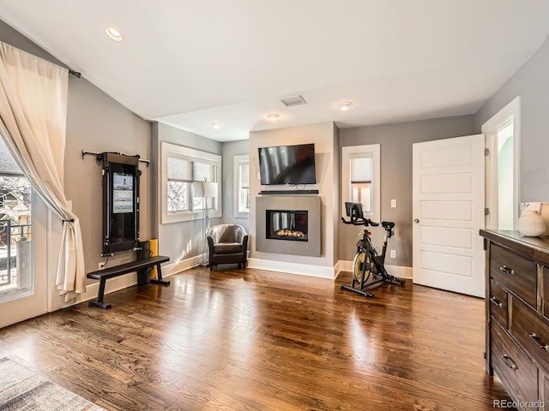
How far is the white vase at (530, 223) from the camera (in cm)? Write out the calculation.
Endpoints: (517, 224), (545, 224)
Real size ≈ 16.4 cm
Apparent size = 545 − 517 = 28 px
Focal length ≈ 270 px
Distance from the camera = focal length × real size ÷ apparent size = 270 × 16.4 ÷ 28 = 158.1 cm
